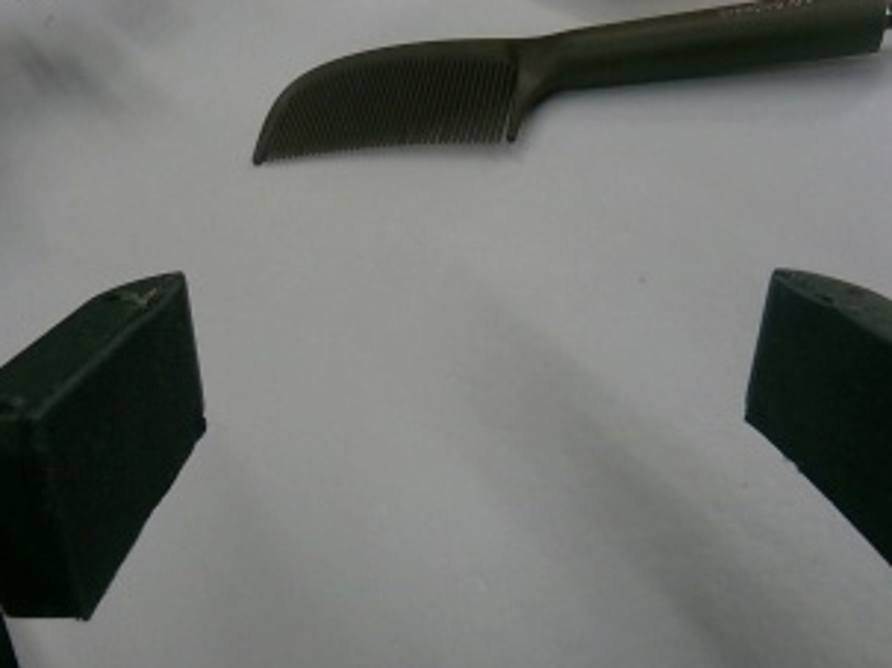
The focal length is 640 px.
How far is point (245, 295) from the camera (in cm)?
21.3
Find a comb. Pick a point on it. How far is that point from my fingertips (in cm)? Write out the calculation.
Where the fingertips would meet: pixel (479, 351), depth ≈ 11.2 cm
Comb: pixel (446, 89), depth ≈ 22.8 cm
Forward = object depth - fingertip depth = 22.8 - 11.2 = 11.6 cm
Right of the fingertips ≈ -0.3 cm
Down from the fingertips ≈ -8.7 cm
Total distance = sqrt(forward^2 + right^2 + down^2) = sqrt(11.6^2 + (-0.3)^2 + (-8.7)^2) = 14.5 cm
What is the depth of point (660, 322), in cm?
16.5
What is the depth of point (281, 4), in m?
0.309
